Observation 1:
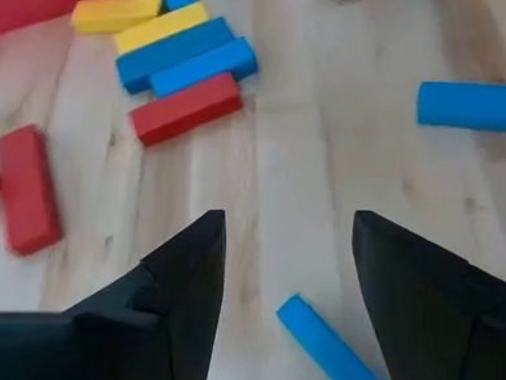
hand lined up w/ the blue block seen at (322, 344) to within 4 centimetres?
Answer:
no
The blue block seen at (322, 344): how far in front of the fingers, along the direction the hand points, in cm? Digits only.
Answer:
6
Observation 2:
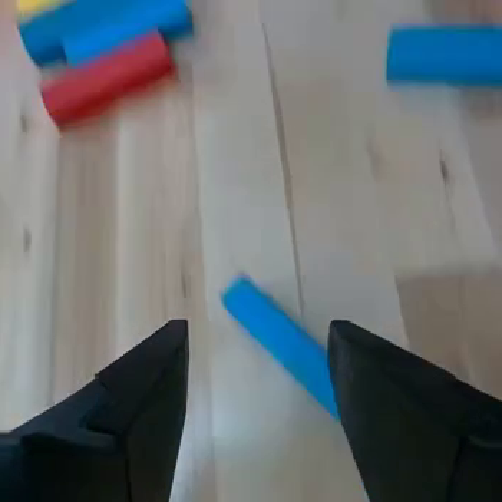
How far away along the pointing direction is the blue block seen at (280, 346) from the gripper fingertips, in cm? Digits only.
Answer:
7
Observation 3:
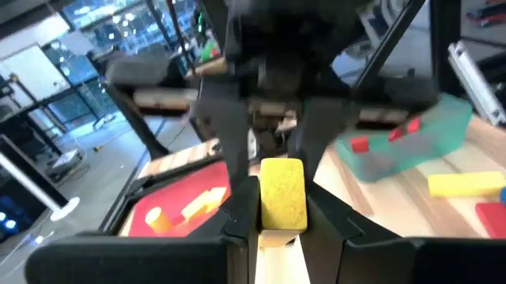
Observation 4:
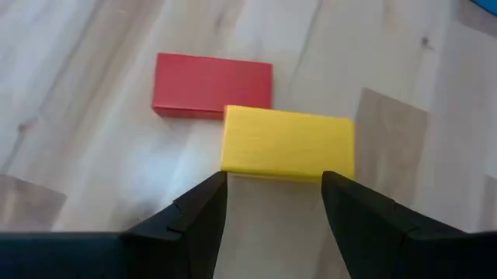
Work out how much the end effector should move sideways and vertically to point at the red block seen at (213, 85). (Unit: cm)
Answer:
left by 3; up by 4
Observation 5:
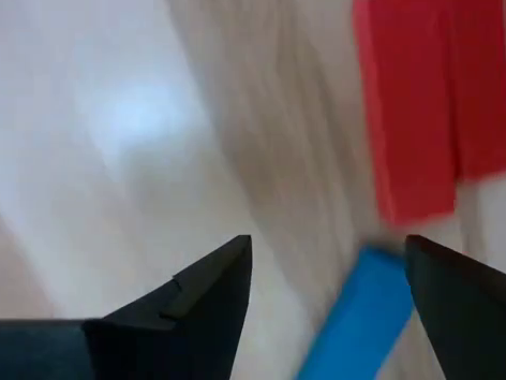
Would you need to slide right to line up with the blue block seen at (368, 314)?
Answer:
yes
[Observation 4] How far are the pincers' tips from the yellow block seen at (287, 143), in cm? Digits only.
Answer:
2
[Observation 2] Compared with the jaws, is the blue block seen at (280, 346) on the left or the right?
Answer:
right
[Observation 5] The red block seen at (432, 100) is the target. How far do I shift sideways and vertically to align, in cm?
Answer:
right by 4; up by 4
